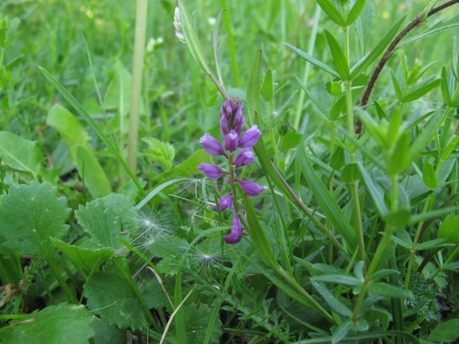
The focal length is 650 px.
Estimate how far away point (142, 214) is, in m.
0.188
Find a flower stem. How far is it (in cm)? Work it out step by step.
Pixel: (355, 183)
Opposite edges: (348, 36), (364, 268)
Span in pixels = sqrt((364 - 348)**2 + (268 - 36)**2) = 233 px
True span ~ 5.9 cm
Depth = focal length * true span / span in pixels = 650 * 5.9 / 233 = 16.5 cm
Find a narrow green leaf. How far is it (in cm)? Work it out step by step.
Pixel: (93, 126)
Opposite edges: (41, 67), (144, 194)
Span in pixels = sqrt((144 - 41)**2 + (194 - 67)**2) = 164 px
True span ~ 4.8 cm
Depth = focal length * true span / span in pixels = 650 * 4.8 / 164 = 19.0 cm
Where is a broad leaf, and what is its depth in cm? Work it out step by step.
Pixel: (115, 299)
Opposite edges: (94, 274), (138, 328)
Span in pixels = sqrt((138 - 94)**2 + (328 - 274)**2) = 70 px
True span ~ 1.9 cm
Depth = focal length * true span / span in pixels = 650 * 1.9 / 70 = 17.6 cm
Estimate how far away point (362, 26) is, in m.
0.205
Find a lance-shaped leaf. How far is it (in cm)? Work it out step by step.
Pixel: (326, 200)
Opposite edges: (297, 148), (355, 248)
Span in pixels = sqrt((355 - 297)**2 + (248 - 148)**2) = 116 px
True span ~ 2.9 cm
Depth = focal length * true span / span in pixels = 650 * 2.9 / 116 = 16.2 cm
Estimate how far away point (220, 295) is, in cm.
16.4
